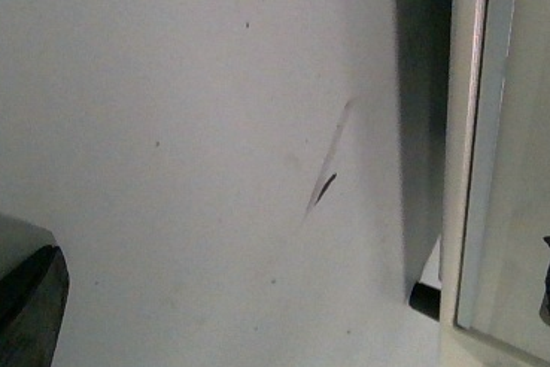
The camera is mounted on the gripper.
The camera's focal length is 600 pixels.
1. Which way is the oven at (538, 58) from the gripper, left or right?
right
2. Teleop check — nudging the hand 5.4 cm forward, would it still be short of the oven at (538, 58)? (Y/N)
Y
